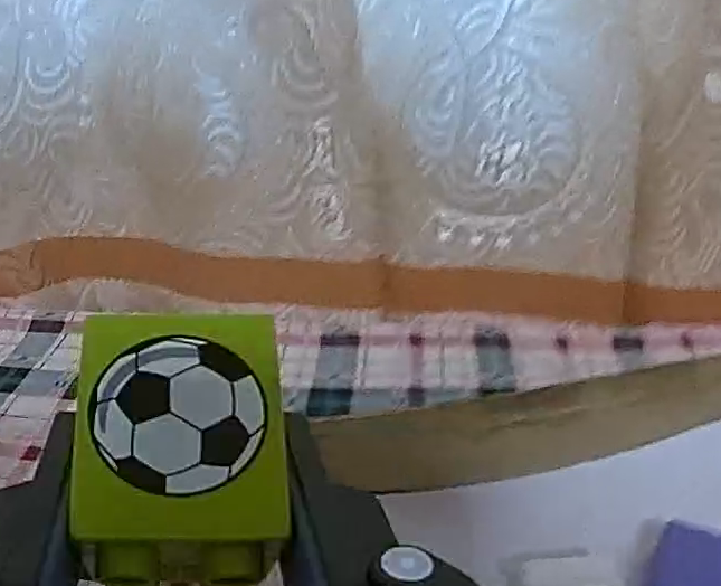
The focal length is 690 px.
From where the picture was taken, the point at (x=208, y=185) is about 36.9 cm away.
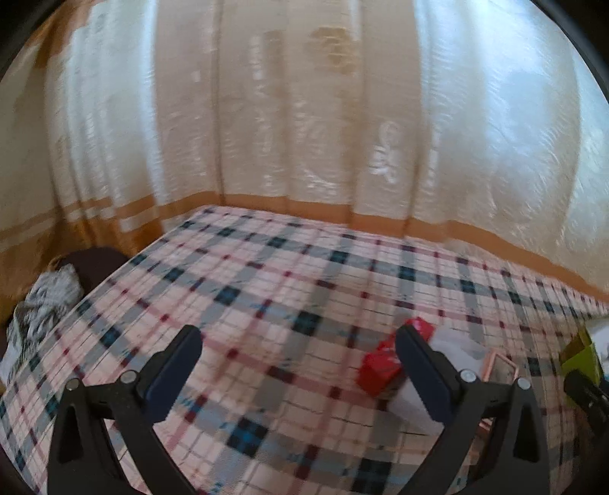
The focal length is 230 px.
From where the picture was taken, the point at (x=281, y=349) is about 17.3 cm away.
